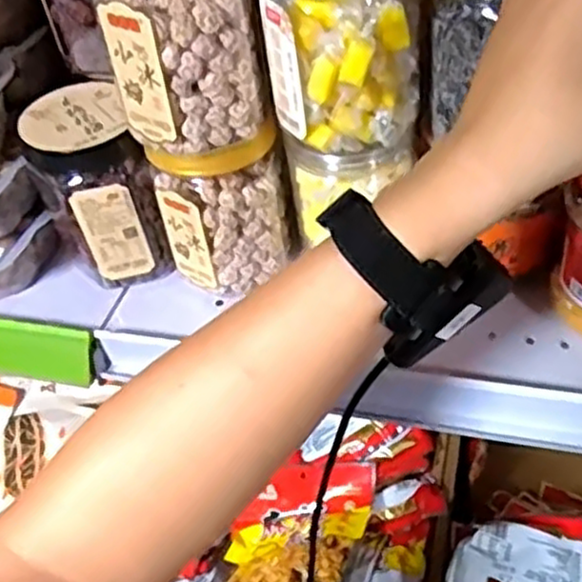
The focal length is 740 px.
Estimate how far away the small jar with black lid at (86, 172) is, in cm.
52.7
